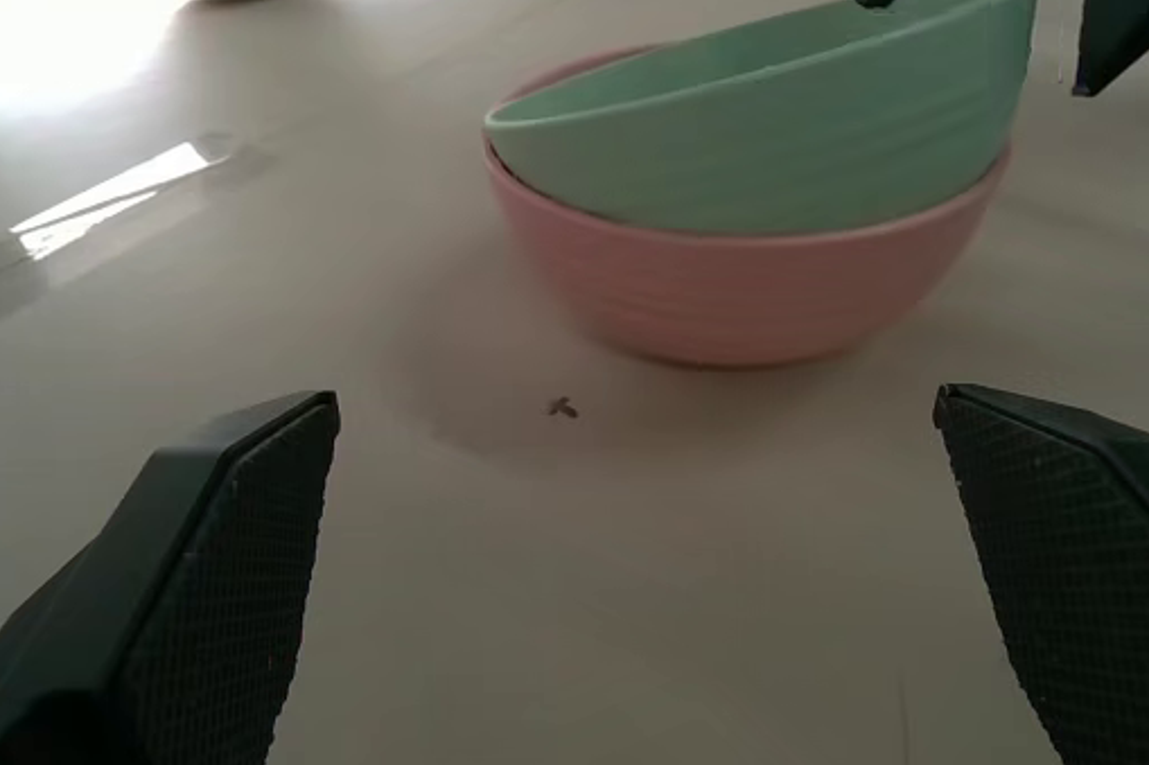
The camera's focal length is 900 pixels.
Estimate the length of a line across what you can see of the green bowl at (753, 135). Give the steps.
True size ≈ 10.9 cm
Endpoints: (531, 185), (1024, 75)
Size in the image = √((1024 − 531)² + (185 − 75)²) = 505 px
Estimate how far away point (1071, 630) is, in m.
0.077
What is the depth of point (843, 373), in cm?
22.3
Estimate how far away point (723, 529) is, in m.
0.186
